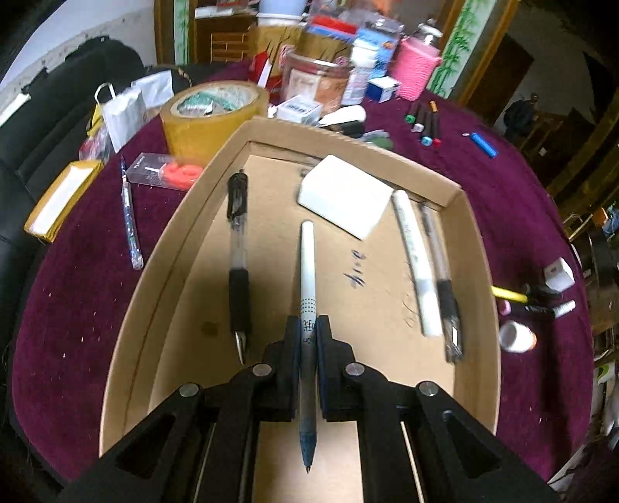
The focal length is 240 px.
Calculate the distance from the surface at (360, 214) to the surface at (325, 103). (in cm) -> Roughly 17.1 centimetres
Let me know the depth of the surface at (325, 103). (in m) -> Roughly 0.236 metres
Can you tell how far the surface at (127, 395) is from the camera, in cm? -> Roughly 8.0 centimetres
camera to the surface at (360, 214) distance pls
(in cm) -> Roughly 15.8 centimetres
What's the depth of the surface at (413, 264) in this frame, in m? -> Roughly 0.170 metres
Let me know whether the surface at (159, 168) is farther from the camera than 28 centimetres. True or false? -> False
